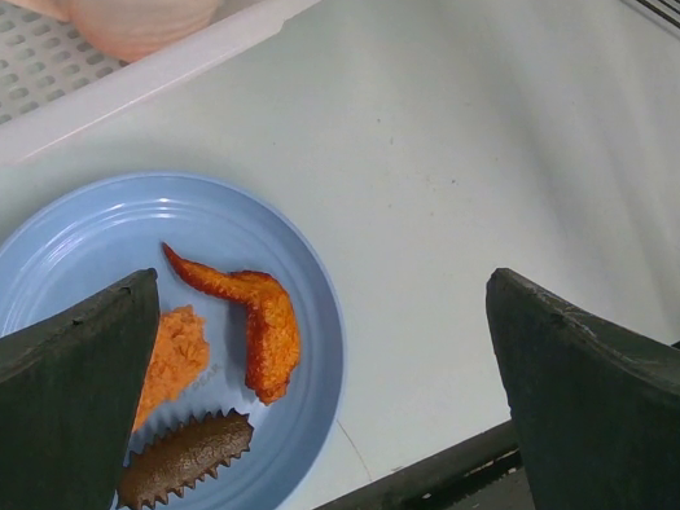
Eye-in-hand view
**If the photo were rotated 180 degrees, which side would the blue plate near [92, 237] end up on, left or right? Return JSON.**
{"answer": "right"}

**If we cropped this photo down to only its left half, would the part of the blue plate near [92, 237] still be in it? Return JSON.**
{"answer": "yes"}

